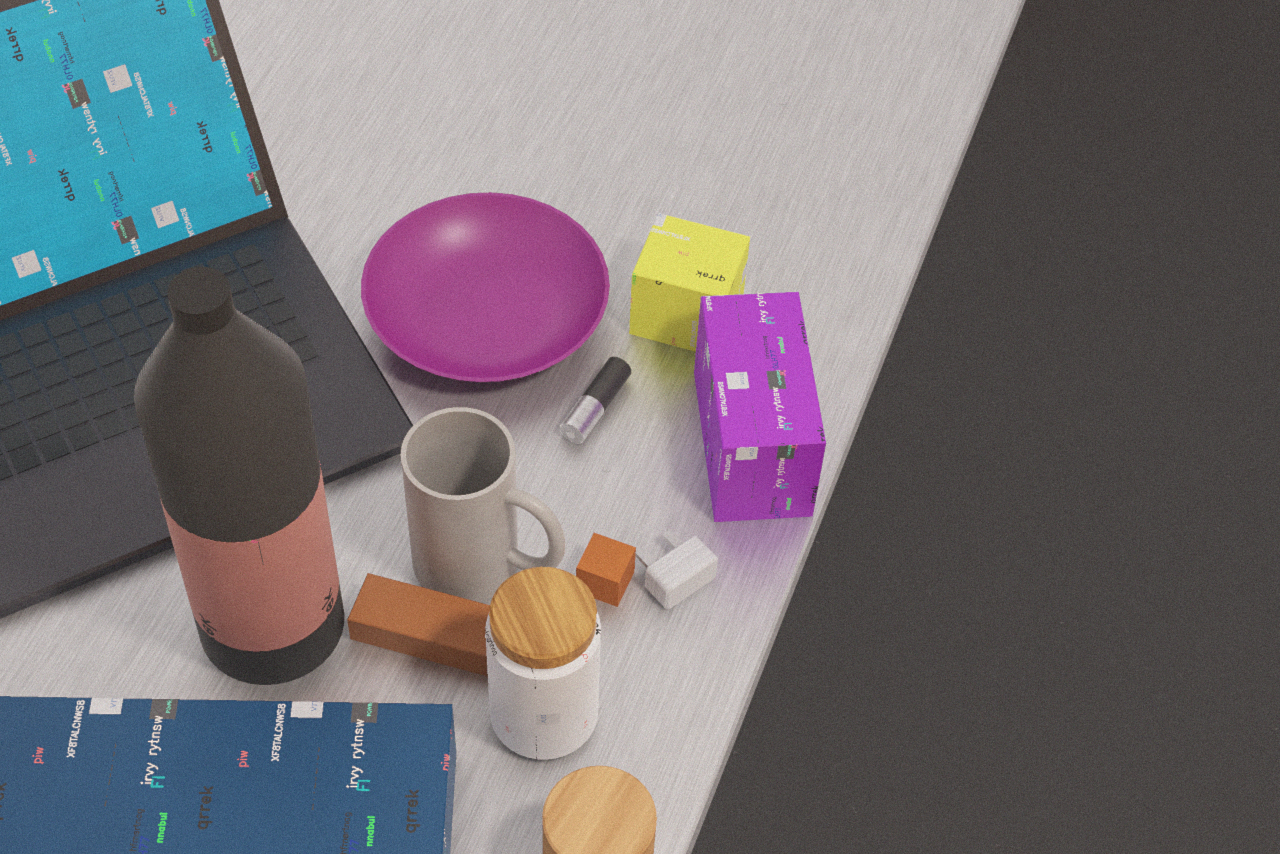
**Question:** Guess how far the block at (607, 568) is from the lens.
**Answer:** 1.22 meters

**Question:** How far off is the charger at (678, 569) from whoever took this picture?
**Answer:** 1.22 meters

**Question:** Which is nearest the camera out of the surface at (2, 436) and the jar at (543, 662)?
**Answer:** The jar at (543, 662)

